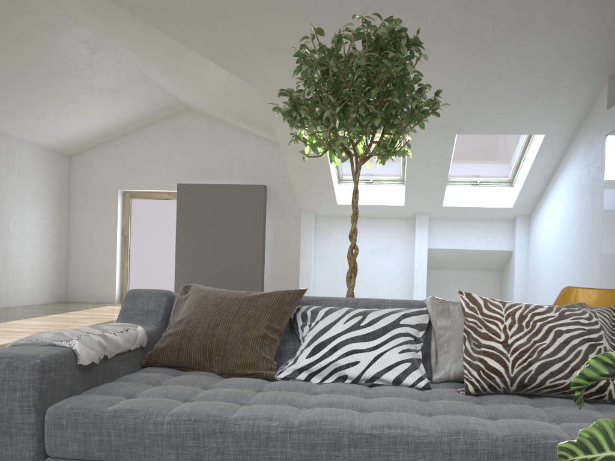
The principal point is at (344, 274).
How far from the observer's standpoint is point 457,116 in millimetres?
6195

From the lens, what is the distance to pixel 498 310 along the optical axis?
71.2 inches

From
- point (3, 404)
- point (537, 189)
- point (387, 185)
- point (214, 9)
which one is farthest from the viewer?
point (387, 185)

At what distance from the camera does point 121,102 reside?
8786 mm

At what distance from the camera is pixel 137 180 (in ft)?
32.9

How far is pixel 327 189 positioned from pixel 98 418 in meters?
6.77

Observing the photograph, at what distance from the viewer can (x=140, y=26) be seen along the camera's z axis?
17.8 feet

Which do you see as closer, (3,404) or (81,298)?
(3,404)

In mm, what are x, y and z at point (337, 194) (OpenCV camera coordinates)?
(-103, -1269, 8396)

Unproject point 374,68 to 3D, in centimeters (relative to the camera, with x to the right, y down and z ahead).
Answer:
(13, -88, 228)

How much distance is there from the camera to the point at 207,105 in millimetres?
8739

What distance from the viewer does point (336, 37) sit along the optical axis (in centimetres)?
257

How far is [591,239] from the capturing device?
18.9 ft

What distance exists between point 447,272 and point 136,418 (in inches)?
330

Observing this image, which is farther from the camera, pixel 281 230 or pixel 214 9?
pixel 281 230

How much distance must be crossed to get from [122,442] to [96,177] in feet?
32.3

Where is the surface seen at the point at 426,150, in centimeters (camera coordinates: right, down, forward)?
(105, -160, 688)

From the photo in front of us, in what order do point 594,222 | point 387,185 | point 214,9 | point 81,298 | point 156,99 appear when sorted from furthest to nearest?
point 81,298
point 156,99
point 387,185
point 594,222
point 214,9

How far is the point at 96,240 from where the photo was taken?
10109 mm

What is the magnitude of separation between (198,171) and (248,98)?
11.6ft

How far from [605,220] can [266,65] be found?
3.84 meters

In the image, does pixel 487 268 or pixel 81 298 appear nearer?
pixel 487 268

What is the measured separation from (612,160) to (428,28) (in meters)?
2.21
